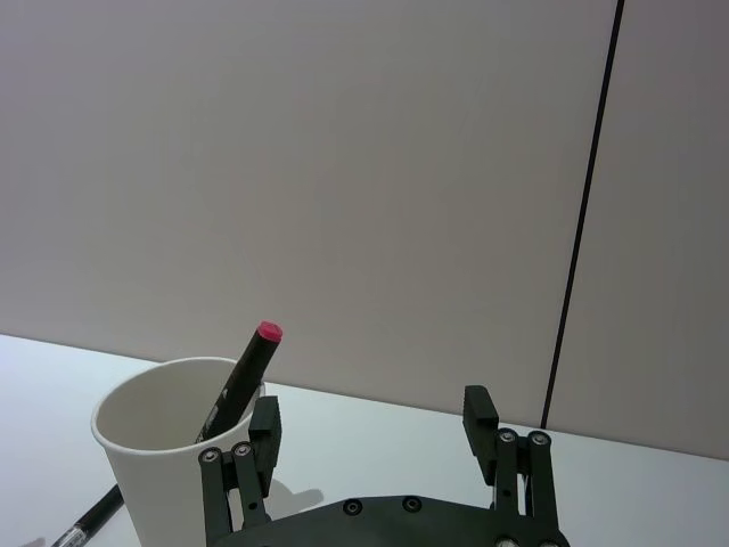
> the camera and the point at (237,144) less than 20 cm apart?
No
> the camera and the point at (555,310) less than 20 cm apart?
No
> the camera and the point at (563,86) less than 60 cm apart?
Yes
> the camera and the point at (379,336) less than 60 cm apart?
Yes
